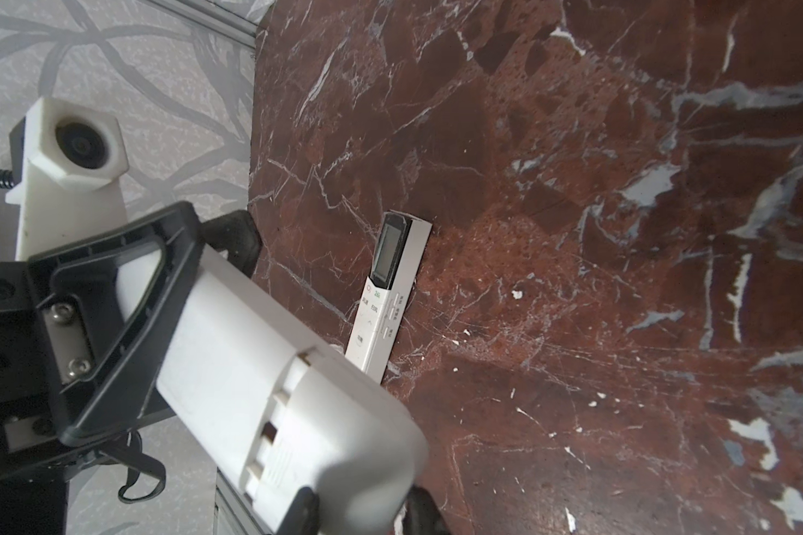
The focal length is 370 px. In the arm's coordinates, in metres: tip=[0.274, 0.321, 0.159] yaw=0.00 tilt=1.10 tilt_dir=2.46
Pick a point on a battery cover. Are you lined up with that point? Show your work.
Battery cover: pixel (335, 416)
Spot straight below the gripper: (353, 504)
Gap right in the picture ≈ 0.001 m
Gap up in the picture ≈ 0.021 m
Picture right, in the arm's axes = (cos(yaw), sin(yaw)) = (cos(0.00), sin(0.00)) = (1.000, 0.000)
Picture up, in the arm's axes = (-sin(yaw), cos(yaw)) = (0.000, 1.000)
Move = gap right × picture right + gap up × picture up = 0.001 × (1.000, 0.000) + 0.021 × (0.000, 1.000) = (0.001, 0.021) m
New position = tip + move = (0.274, 0.321) + (0.001, 0.021) = (0.275, 0.342) m
Length of the move = √(0.001² + 0.021²) = 0.021 m
Lined up (within 0.02 m)? 0.021 ≥ 0.02, so no
